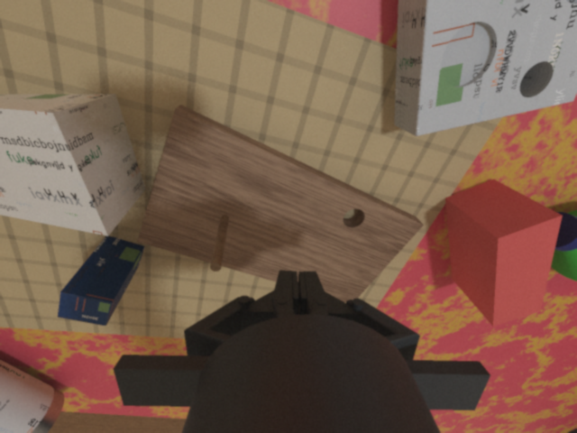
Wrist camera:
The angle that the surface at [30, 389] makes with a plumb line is 21 degrees.
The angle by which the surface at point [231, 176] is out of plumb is 90 degrees.
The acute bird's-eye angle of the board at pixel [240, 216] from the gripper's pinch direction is 25 degrees.
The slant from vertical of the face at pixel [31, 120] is 69 degrees.
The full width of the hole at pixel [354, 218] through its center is 0.7 inches.
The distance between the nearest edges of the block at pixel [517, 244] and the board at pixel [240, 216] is 1.1 inches.
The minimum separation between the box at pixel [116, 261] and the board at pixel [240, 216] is 0.5 inches.
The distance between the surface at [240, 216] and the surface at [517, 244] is 7.7 inches.
